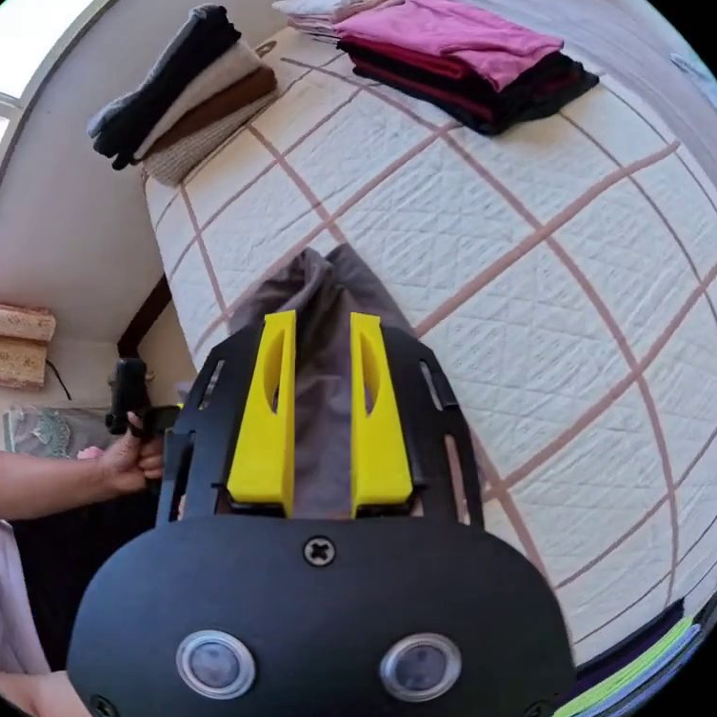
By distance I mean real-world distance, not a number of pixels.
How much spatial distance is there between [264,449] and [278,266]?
0.252 m

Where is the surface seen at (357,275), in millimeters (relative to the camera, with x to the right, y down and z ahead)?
(0, -76, 239)

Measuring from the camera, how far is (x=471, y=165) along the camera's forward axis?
0.216 m

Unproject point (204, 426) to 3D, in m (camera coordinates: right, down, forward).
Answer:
(-0.046, 0.021, 0.069)

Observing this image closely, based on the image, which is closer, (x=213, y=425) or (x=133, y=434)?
(x=213, y=425)

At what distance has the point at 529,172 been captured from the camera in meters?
0.197

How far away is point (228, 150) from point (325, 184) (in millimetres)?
242

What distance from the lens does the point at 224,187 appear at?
1.056ft

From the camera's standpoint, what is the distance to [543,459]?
0.627ft

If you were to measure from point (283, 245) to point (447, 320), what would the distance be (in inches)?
7.63

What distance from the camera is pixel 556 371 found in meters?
0.192

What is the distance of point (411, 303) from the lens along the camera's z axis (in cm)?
23.2

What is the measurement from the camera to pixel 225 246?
1.008 feet

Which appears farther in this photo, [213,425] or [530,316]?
[530,316]

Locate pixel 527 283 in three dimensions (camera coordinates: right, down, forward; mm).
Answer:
(148, -63, 201)

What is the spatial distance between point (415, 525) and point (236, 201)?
0.406 m

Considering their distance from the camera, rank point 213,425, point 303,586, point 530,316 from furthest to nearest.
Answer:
point 530,316, point 213,425, point 303,586

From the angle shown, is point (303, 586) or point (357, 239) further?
point (357, 239)

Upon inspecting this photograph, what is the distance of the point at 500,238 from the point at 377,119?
213 millimetres

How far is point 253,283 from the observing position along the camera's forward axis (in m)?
0.286

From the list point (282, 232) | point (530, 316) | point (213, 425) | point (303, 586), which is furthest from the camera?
point (282, 232)

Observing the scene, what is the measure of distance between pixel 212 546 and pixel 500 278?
0.251m

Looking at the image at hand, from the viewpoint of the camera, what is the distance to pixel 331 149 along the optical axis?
0.875 feet
